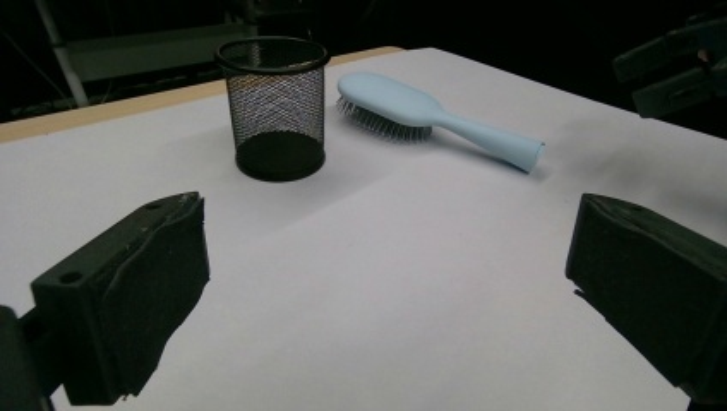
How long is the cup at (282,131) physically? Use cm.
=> 13 centimetres.
